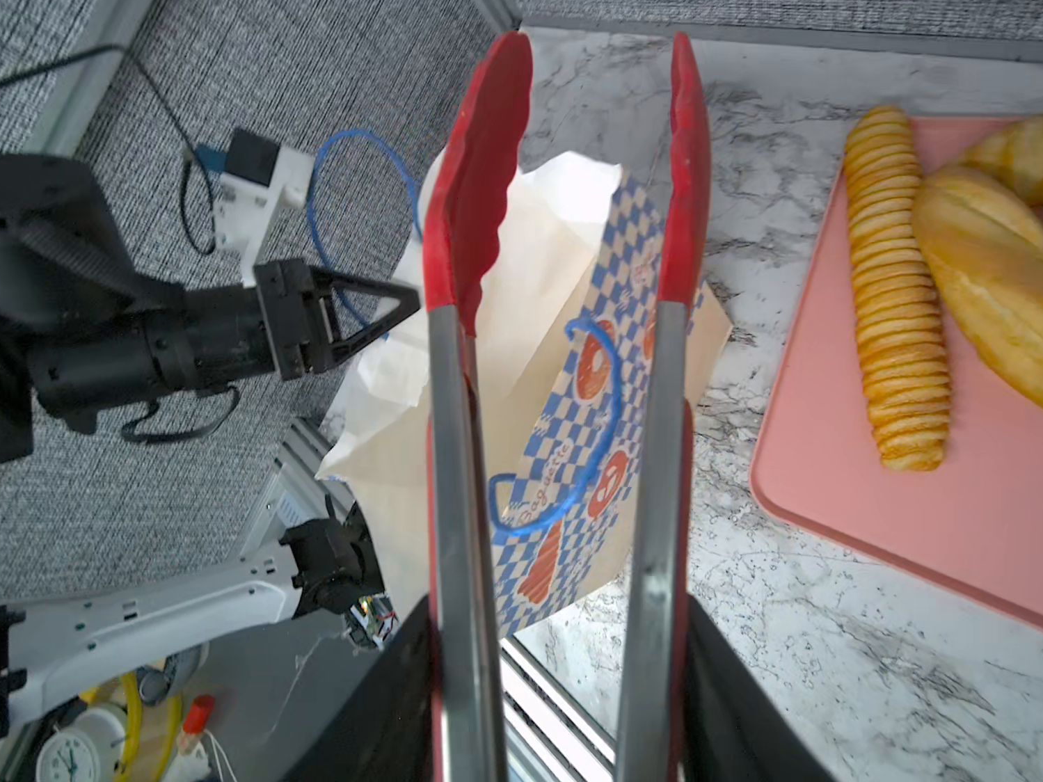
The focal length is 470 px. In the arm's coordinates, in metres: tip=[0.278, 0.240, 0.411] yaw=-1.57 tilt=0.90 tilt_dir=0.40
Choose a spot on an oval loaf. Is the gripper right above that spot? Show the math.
Oval loaf: pixel (1009, 299)
Where the gripper would land: (555, 621)
Gap right in the picture ~ 0.204 m
Gap up in the picture ~ 0.157 m
Picture right, in the arm's axes = (cos(yaw), sin(yaw)) = (cos(-1.57), sin(-1.57)) = (0.001, -1.000)
Picture up, in the arm's axes = (-sin(yaw), cos(yaw)) = (1.000, 0.001)
Move = gap right * picture right + gap up * picture up = 0.204 * (0.001, -1.000) + 0.157 * (1.000, 0.001) = (0.157, -0.204) m
New position = tip + move = (0.278, 0.240) + (0.157, -0.204) = (0.435, 0.036) m
Distance to move = sqrt(0.157**2 + (-0.204)**2) = 0.257 m
Lined up (within 0.02 m)? 0.257 >= 0.02, so no
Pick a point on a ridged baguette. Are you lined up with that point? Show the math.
Ridged baguette: pixel (895, 292)
Where the gripper would land: (555, 621)
Gap right in the picture ~ 0.150 m
Gap up in the picture ~ 0.195 m
Picture right, in the arm's axes = (cos(yaw), sin(yaw)) = (cos(-1.57), sin(-1.57)) = (0.001, -1.000)
Picture up, in the arm's axes = (-sin(yaw), cos(yaw)) = (1.000, 0.001)
Move = gap right * picture right + gap up * picture up = 0.150 * (0.001, -1.000) + 0.195 * (1.000, 0.001) = (0.195, -0.150) m
New position = tip + move = (0.278, 0.240) + (0.195, -0.150) = (0.473, 0.090) m
Distance to move = sqrt(0.195**2 + (-0.150)**2) = 0.246 m
Lined up (within 0.02 m)? 0.246 >= 0.02, so no
